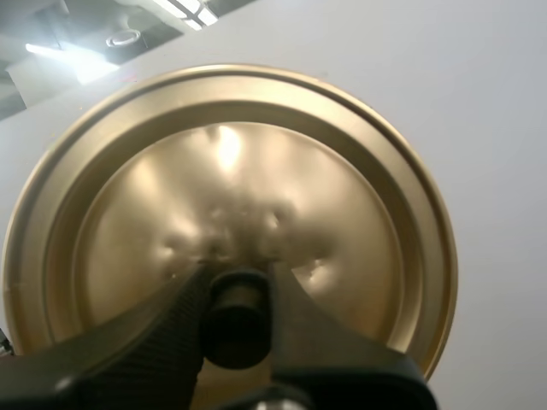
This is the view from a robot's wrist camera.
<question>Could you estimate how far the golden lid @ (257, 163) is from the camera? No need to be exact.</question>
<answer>5 inches</answer>
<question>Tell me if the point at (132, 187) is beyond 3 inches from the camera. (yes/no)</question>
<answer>yes</answer>
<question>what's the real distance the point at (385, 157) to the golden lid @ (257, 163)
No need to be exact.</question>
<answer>2 inches</answer>
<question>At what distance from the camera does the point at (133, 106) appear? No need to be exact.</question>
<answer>5 inches</answer>
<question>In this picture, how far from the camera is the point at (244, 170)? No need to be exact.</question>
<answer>5 inches</answer>
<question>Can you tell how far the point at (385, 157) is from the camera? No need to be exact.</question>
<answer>5 inches</answer>
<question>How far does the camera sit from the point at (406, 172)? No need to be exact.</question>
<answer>5 inches</answer>
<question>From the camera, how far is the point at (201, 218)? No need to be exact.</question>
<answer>5 inches</answer>
